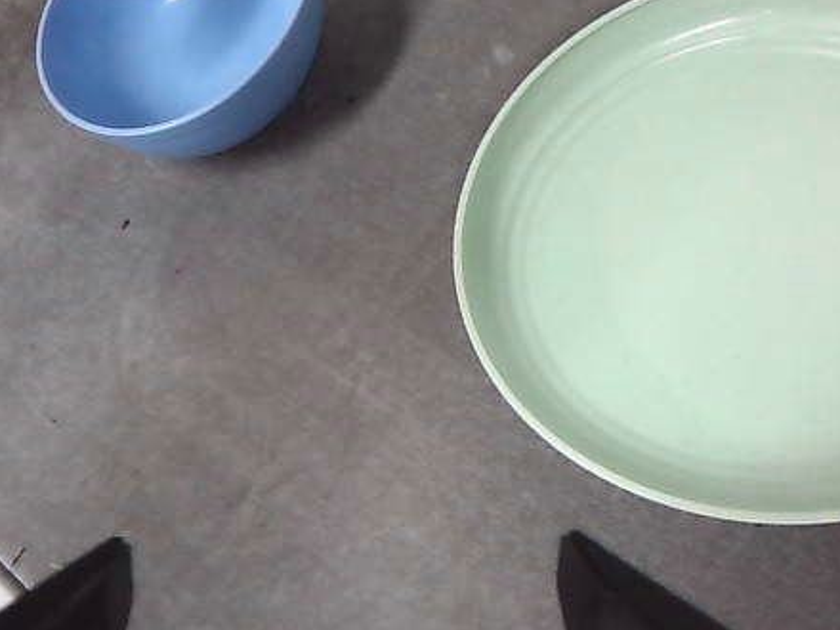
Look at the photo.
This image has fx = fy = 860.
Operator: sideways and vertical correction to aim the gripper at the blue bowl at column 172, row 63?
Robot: left by 3.3 inches, up by 2.1 inches
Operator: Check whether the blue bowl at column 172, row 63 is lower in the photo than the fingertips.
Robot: no
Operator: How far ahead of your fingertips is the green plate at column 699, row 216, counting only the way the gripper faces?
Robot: 8.0 inches
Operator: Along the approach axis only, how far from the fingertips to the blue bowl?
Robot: 13.6 inches
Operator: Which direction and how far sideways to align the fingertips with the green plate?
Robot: right by 5.0 inches
